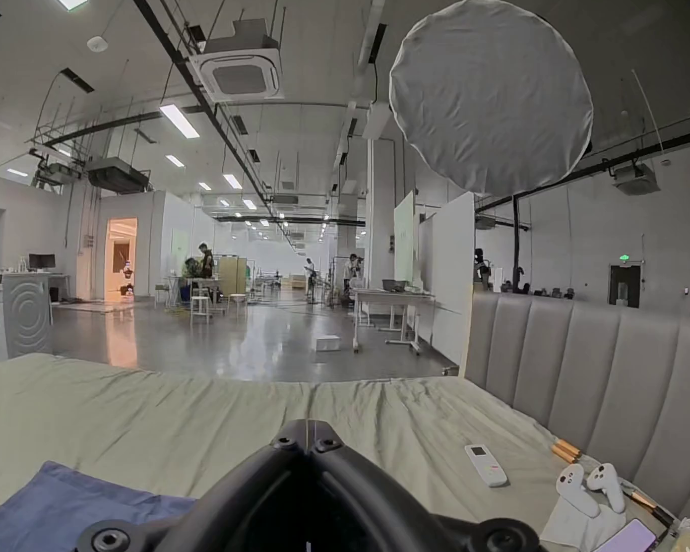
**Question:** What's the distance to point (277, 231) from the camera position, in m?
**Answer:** Roughly 7.496 meters.

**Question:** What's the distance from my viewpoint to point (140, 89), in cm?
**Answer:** The depth is 396.5 centimeters.

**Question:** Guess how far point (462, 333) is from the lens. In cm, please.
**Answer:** 267.6 centimeters or so.

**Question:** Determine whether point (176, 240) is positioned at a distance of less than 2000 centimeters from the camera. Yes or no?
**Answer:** yes

